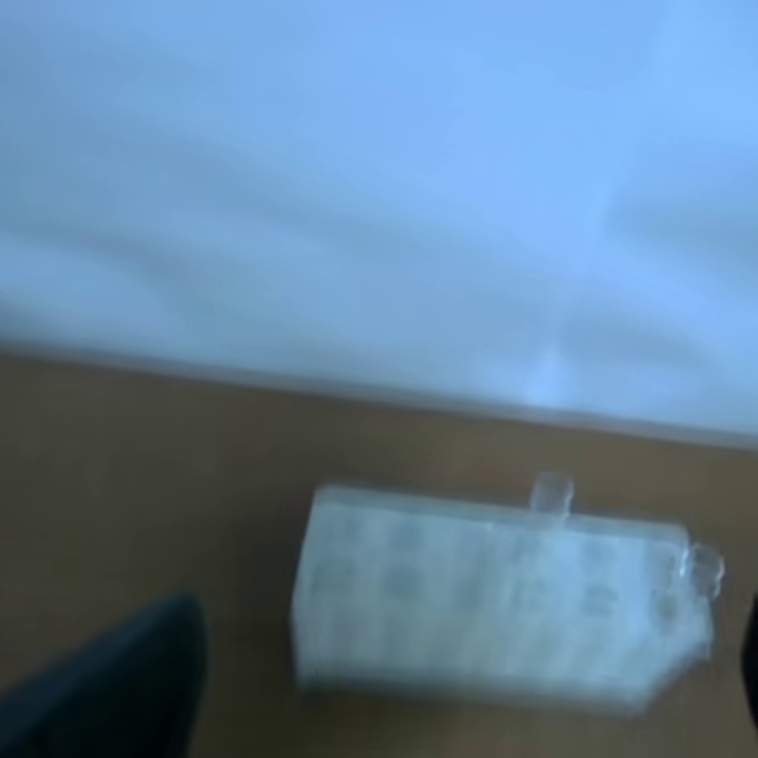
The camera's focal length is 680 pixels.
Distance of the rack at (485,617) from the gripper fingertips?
I'd put it at 214 millimeters.
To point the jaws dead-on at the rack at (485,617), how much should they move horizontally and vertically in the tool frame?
Move the gripper 2 millimeters to the right and 151 millimeters down.
